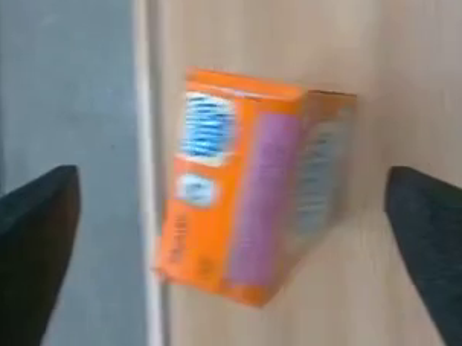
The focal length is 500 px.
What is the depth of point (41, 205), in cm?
8.6
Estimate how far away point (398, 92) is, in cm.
24.8
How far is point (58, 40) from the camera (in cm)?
141.3
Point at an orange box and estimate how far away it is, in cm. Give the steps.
Pixel: (258, 163)
Opposite edges: (235, 298), (273, 82)
Apparent size = √((273 − 235)² + (298 − 82)²) = 219 px
Physical size ≈ 6.9 cm
Depth = focal length × physical size ÷ apparent size = 500 × 6.9 ÷ 219 = 15.8 cm
